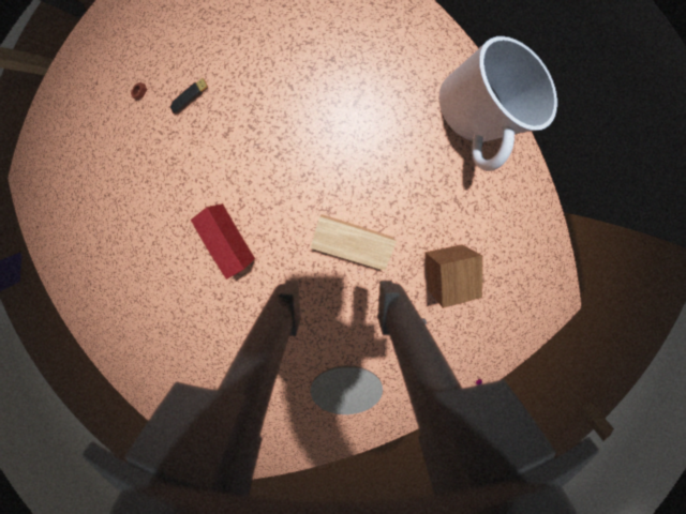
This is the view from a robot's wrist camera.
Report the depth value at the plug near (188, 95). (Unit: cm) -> 19.2 cm.
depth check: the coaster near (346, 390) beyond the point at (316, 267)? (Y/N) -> Y.
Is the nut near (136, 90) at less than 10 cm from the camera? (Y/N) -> N.
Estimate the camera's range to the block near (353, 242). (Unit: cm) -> 22.7 cm.
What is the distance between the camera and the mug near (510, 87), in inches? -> 6.8 in.
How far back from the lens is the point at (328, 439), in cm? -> 34.2 cm.
